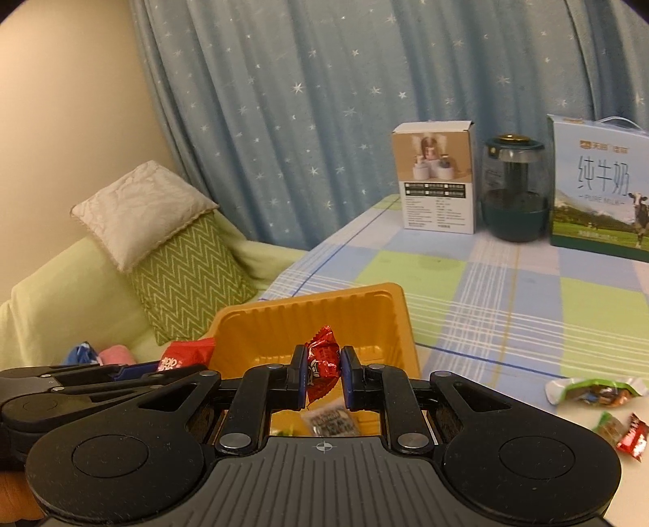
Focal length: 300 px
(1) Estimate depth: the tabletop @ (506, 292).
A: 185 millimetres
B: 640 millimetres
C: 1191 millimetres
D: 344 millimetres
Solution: D
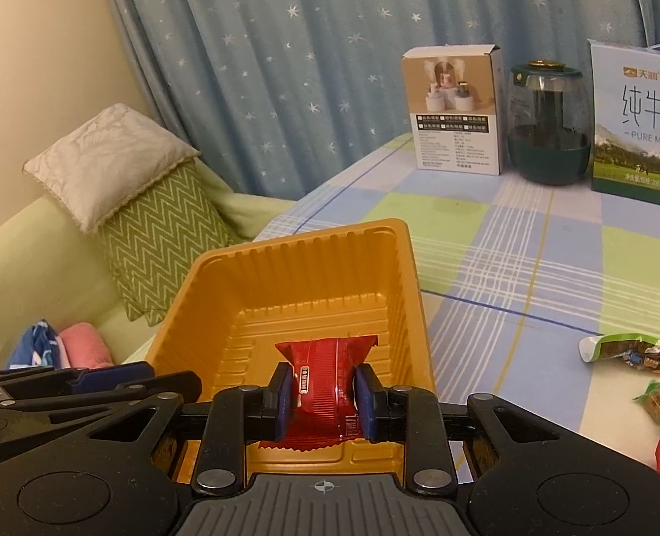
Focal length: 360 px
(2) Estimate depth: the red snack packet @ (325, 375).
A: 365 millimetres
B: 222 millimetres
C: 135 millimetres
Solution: C
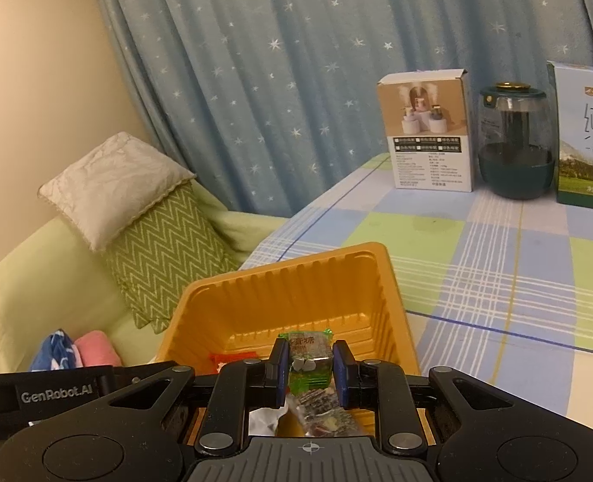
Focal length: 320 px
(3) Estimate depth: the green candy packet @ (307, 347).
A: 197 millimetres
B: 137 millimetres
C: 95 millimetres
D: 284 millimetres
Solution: B
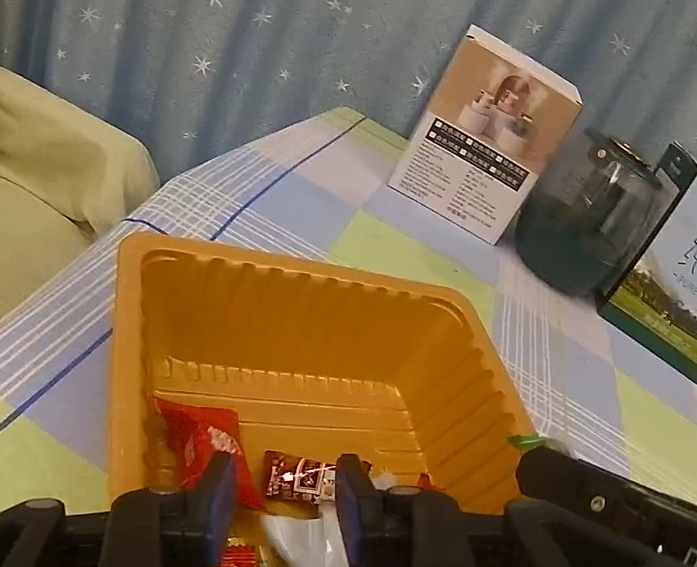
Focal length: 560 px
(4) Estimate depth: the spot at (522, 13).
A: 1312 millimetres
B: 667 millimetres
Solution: B
